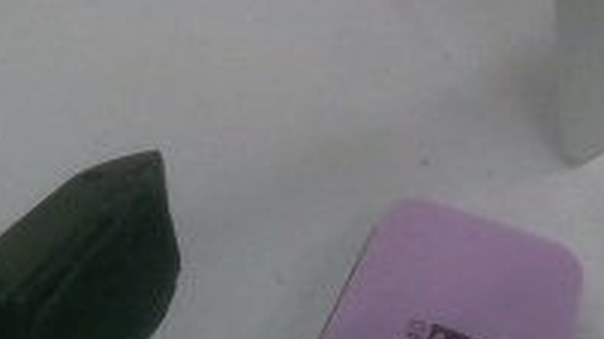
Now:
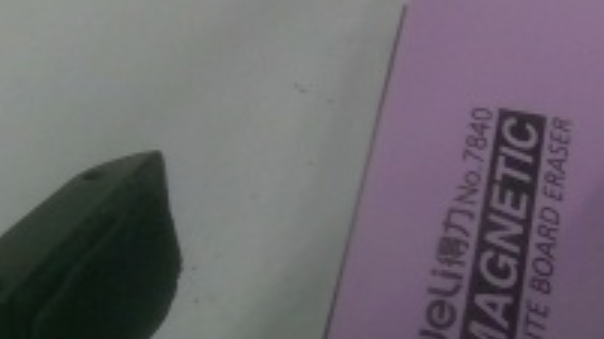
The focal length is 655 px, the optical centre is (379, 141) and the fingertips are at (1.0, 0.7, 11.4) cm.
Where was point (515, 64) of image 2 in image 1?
[453, 289]
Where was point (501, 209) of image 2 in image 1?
out of view
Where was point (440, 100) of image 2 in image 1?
[386, 307]
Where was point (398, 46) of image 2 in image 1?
[361, 257]
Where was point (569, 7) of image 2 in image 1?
[506, 252]
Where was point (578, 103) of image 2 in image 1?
[499, 331]
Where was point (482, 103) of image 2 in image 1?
[420, 316]
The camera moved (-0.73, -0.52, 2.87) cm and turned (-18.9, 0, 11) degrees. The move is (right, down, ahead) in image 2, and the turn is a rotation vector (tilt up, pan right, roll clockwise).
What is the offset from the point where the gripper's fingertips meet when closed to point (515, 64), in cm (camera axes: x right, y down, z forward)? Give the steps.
Same point in image 1: (453, 289)
Lens distortion: small
Corrected for the turn = (453, 289) rotated by (18.9, 0, -11) degrees = (458, 55)
Shift in x = 458 − 515 = -57 px
Pixels from centre = 458 − 379 = 79 px
Depth = (focal length × move right − pixels from centre × move ahead) / shift = (655 × (-0.73) − 79 × 2.87) / (-57) = (-478.15 − 226.73) / (-57) = -704.88 / (-57) = 12.4 cm
Right of the camera = (x − centre x) × depth / focal length = (515 − 379) × 12.4 / 655 = 2.6 cm
Down from the camera = (y − centre y) × depth / focal length = (64 − 141) × 12.4 / 655 = -1.5 cm
From the fingertips = (right, down, depth) − fingertips = (2.6, -1.5, 12.4) − (1.0, 0.7, 11.4) = (1.6, -2.2, 1.0) cm
If I closed now, would that point be between the fingertips? no
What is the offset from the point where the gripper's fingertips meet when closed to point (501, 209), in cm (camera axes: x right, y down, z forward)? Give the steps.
Same point in image 1: out of view, so can't triangulate
Depth by eye ≈ 11.2 cm
Right of the camera = (x − centre x) × depth / focal length = (501 − 379) × 11.2 / 655 = 2.1 cm
Down from the camera = (y − centre y) × depth / focal length = (209 − 141) × 11.2 / 655 = 1.2 cm
From the fingertips = (right, down, depth) − fingertips = (2.1, 1.2, 11.2) − (1.0, 0.7, 11.4) = (1.1, 0.5, -0.2) cm
If I closed now, would that point be between the fingertips? yes
